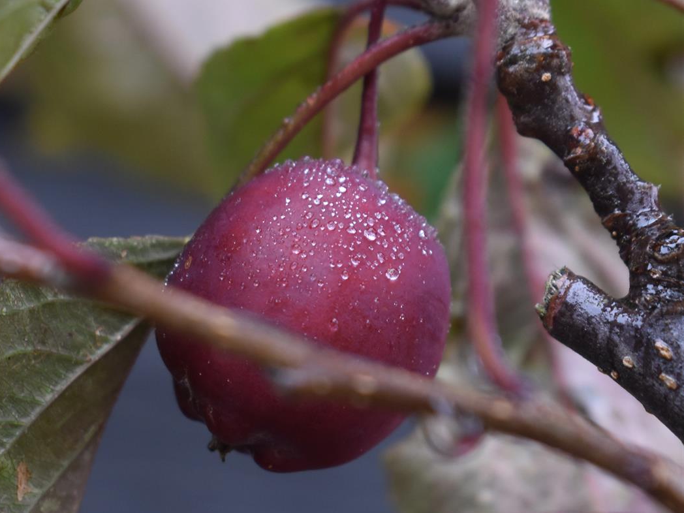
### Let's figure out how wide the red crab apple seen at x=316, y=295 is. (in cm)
2.3

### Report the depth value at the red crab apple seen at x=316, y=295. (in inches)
5.4

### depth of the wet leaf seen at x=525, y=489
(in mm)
207

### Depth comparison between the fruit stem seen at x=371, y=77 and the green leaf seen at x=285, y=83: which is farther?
green leaf

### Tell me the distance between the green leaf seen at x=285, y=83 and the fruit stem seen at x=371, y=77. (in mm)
40

